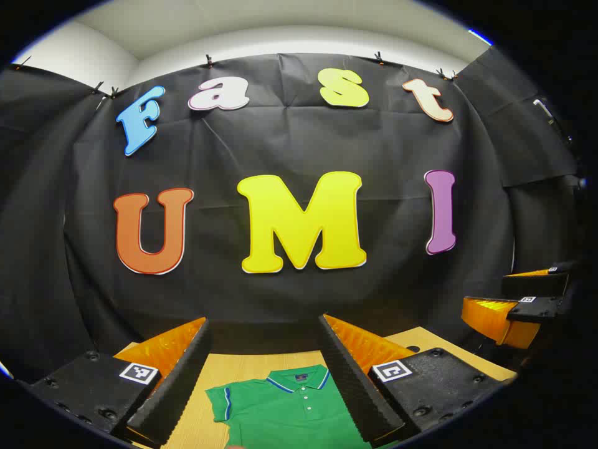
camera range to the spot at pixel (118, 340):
34 centimeters
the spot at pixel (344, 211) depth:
49 centimeters
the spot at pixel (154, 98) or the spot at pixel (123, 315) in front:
The spot at pixel (123, 315)
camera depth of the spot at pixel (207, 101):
47 centimeters
